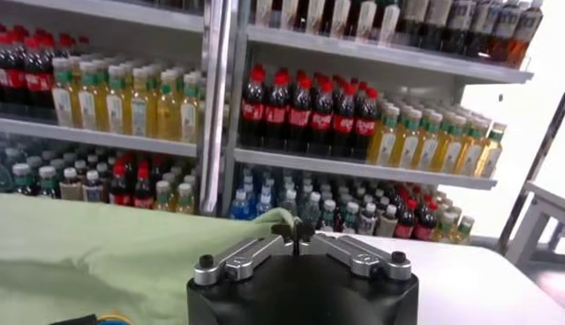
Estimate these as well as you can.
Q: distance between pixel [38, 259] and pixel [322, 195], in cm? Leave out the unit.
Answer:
82.8
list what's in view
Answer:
Shelves of bottled drinks, a pale green cloth, a white surface, a black and silver gripper, and part of a grey stand or piece of furniture at the right edge.
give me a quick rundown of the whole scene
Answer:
A black gripper with two silver jaws is at the bottom of the frame, with its tips at the edge of a pale green cloth that lies beside a white surface. Behind that are metal shelves packed with rows of bottled drinks, mostly dark ones with red caps and yellow ones with pale caps.
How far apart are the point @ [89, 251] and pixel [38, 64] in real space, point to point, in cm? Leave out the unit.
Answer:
79.7
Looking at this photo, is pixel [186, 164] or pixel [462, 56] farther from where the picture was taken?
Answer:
pixel [186, 164]
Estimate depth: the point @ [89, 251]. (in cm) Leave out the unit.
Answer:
30.0
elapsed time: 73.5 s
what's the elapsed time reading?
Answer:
The elapsed time is 73.5 s.
